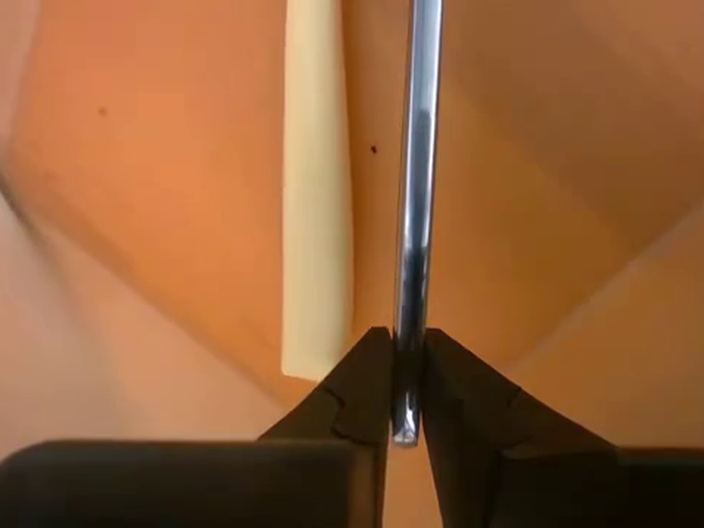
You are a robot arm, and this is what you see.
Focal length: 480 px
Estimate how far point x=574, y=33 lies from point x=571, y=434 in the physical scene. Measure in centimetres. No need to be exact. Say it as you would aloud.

eight centimetres

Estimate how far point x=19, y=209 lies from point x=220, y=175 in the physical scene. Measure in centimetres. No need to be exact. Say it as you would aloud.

nine centimetres

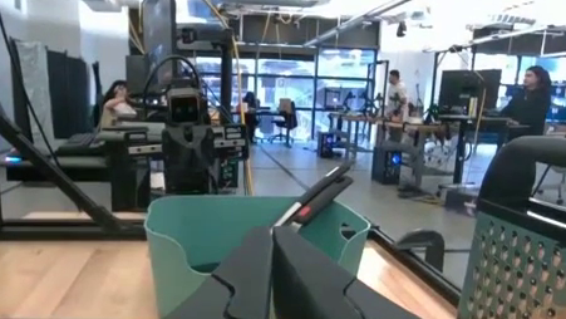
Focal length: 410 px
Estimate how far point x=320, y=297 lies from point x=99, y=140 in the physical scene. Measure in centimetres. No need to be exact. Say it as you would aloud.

one hundred twenty-seven centimetres

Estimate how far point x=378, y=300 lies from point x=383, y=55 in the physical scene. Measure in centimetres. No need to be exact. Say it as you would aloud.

six hundred five centimetres

